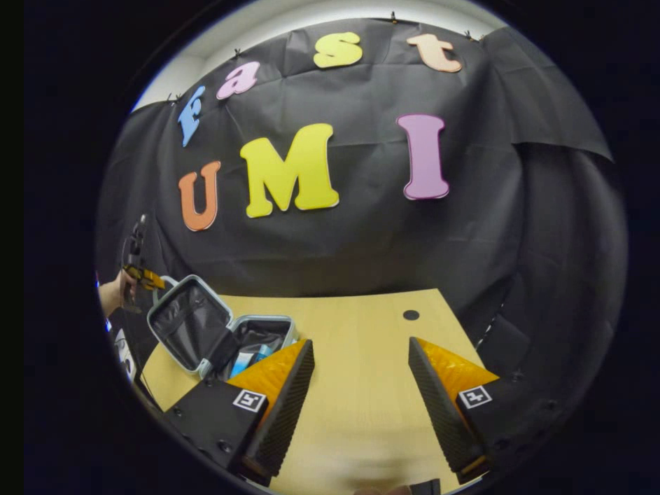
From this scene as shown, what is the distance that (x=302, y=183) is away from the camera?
74.4 cm

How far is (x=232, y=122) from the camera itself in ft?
2.332

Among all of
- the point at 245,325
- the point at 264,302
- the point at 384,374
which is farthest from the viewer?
the point at 264,302

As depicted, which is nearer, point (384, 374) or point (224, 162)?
point (384, 374)

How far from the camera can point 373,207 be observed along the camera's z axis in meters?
0.731

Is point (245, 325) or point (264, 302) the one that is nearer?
point (245, 325)

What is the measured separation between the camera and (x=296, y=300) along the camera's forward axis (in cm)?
86.0

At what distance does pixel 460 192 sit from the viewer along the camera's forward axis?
687 millimetres

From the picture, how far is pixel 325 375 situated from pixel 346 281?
1.399ft

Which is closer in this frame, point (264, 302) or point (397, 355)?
point (397, 355)

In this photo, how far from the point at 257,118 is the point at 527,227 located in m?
1.143

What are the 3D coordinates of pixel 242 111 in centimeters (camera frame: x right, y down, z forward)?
(-35.0, -59.4, 68.9)

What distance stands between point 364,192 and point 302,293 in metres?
0.484

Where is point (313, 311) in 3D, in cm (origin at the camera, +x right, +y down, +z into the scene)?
(-6.1, 24.7, 77.1)

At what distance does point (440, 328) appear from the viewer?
1.895 feet

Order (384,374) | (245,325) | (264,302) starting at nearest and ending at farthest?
1. (384,374)
2. (245,325)
3. (264,302)

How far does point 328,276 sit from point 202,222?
1.939 feet

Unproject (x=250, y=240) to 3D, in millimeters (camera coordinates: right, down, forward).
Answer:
(-299, -36, 836)

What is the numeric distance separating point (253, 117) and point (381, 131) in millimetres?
464

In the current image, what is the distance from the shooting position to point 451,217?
0.717 metres

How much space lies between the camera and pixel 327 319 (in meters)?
0.712

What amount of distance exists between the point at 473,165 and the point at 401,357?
74.6 centimetres

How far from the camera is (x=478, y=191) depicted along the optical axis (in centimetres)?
67.9
